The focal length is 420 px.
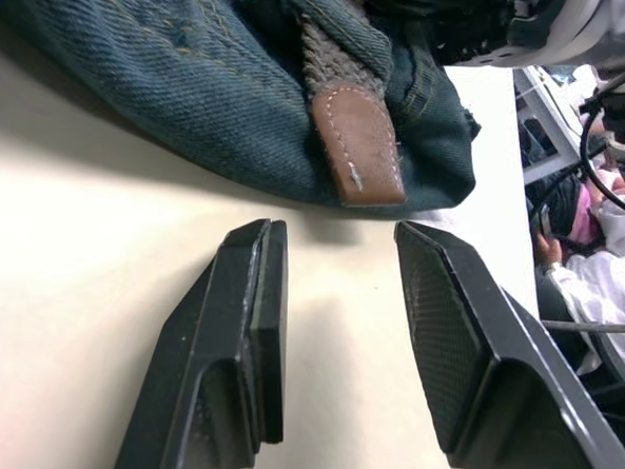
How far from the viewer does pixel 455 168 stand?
0.545ft

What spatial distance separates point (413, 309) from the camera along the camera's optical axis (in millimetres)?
88

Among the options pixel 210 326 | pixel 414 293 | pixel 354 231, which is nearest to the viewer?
pixel 210 326

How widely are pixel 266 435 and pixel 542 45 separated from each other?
190mm

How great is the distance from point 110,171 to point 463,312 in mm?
78

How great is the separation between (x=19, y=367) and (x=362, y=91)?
0.355 ft

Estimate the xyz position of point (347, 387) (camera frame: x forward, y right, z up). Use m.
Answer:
(0.108, 0.009, -0.039)

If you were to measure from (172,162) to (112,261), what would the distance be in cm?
3.0

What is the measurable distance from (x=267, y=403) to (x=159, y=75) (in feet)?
0.222

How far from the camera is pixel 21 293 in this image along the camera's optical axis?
75 millimetres

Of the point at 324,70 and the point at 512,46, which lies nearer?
the point at 324,70

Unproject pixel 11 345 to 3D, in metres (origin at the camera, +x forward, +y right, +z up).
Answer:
(0.071, -0.053, -0.019)

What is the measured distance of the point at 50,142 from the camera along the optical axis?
0.085 metres

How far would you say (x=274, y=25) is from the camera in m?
0.124

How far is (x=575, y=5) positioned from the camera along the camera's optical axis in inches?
6.50

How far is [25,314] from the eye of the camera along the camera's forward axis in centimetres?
7.4

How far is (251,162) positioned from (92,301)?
49 millimetres

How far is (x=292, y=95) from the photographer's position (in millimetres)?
116

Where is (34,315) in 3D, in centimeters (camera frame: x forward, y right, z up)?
(7.5, -5.1, -1.5)

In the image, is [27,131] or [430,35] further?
[430,35]

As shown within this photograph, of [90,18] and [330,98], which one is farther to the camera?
[330,98]

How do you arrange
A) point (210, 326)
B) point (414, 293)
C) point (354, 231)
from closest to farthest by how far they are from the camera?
point (210, 326)
point (414, 293)
point (354, 231)

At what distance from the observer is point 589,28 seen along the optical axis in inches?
7.21
